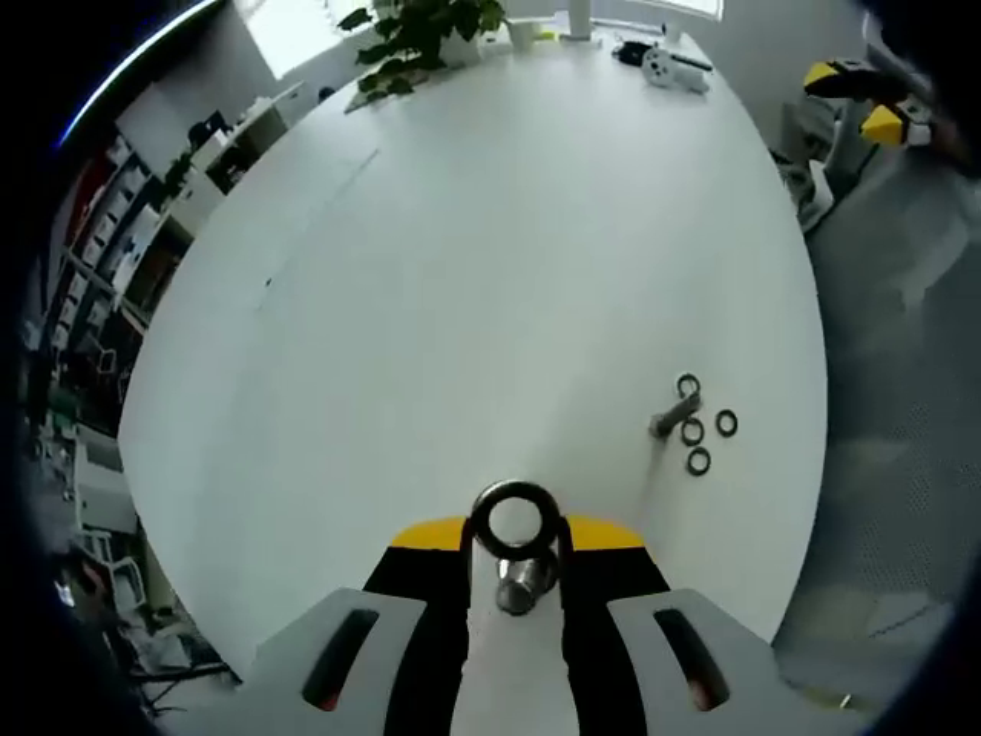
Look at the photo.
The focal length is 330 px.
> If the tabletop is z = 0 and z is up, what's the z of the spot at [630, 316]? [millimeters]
0 mm
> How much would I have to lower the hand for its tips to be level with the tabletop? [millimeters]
75 mm
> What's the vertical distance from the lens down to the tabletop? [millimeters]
207 mm
